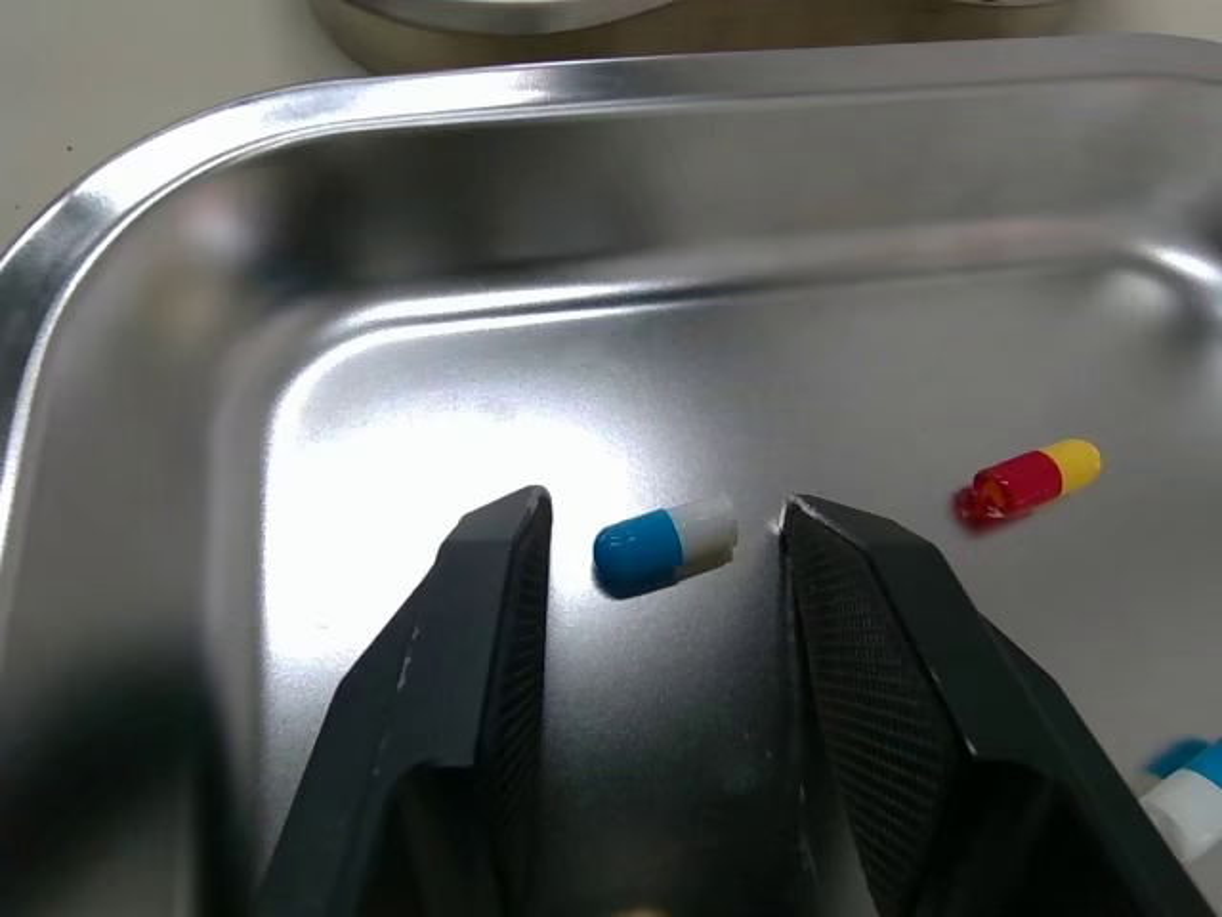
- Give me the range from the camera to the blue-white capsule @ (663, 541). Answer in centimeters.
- 10.2 cm
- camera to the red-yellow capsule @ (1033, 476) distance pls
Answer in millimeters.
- 107 mm
